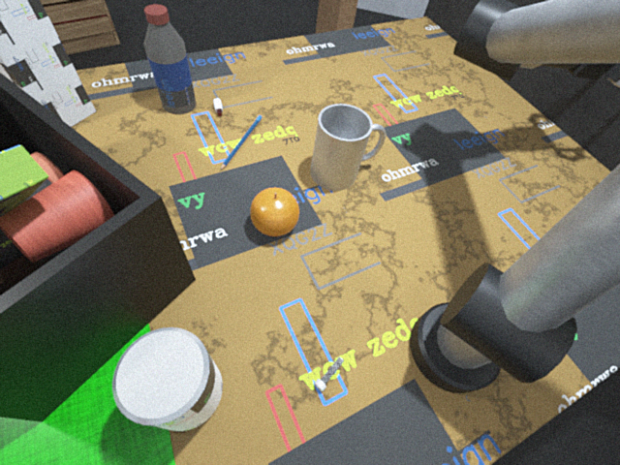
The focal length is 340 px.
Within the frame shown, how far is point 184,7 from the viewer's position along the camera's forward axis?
2.118 m

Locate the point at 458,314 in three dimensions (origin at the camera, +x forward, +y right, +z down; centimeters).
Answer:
(30.4, 13.3, 7.3)

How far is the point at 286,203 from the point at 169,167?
8.57 inches

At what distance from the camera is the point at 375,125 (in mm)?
495

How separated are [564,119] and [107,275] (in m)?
0.827

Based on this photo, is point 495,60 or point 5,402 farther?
point 495,60

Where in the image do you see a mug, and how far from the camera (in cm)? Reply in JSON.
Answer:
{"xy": [342, 153], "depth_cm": 47.1}

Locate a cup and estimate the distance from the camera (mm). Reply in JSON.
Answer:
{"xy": [56, 217], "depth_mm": 307}

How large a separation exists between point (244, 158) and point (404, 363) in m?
0.385

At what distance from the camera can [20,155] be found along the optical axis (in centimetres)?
26.7

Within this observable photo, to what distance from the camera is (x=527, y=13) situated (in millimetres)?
359

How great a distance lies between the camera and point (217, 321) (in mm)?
410

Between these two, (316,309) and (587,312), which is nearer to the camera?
(316,309)

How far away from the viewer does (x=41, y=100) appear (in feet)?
1.617

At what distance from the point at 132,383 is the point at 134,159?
37.6 cm

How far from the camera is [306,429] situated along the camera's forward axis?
359mm

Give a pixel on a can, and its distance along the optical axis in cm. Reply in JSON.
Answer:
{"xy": [168, 381], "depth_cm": 26.9}

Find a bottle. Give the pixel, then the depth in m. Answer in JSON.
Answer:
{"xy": [169, 62], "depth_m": 0.515}

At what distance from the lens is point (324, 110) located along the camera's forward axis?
0.479 metres

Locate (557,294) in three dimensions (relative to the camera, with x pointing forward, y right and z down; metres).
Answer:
(0.258, 0.188, 0.047)

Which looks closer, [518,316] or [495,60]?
[518,316]
